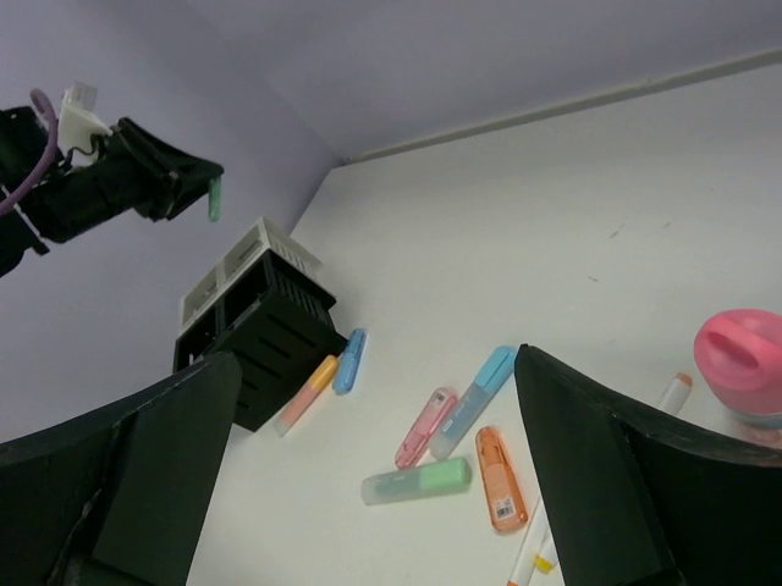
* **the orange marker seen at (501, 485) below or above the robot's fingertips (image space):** below
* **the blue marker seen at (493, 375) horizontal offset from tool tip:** right 9.4 centimetres
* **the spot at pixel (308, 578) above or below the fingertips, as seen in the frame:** below
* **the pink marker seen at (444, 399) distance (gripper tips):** 32.6 centimetres
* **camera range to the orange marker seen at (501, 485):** 36.9 centimetres
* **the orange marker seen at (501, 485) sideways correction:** right 8.8 centimetres
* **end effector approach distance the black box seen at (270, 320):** 25.4 centimetres
